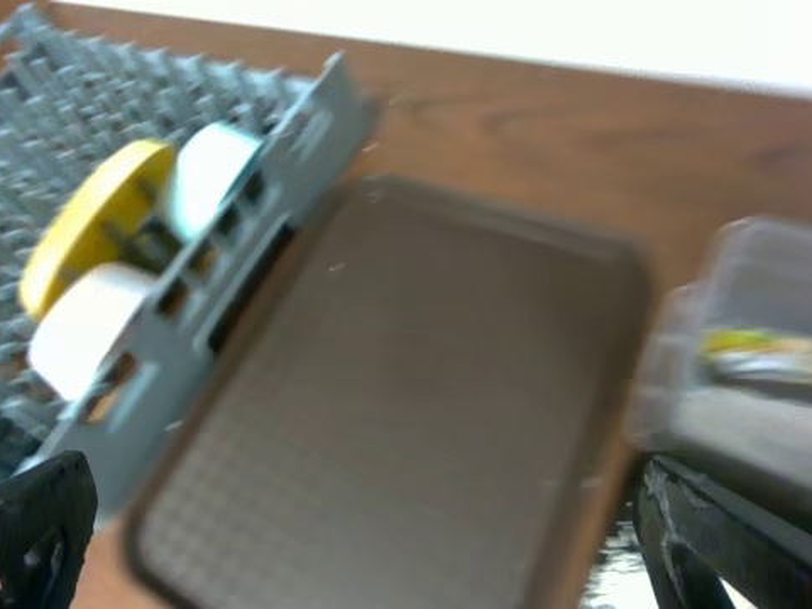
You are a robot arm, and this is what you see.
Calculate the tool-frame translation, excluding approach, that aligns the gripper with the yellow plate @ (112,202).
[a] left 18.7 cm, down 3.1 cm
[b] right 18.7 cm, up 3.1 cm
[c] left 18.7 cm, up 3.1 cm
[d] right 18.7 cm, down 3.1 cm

[a] left 18.7 cm, down 3.1 cm

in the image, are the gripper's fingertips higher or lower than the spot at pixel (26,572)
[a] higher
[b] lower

[a] higher

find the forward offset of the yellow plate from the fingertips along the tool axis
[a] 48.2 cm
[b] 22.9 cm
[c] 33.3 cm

[c] 33.3 cm

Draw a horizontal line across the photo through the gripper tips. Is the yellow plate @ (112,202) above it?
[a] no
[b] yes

[b] yes

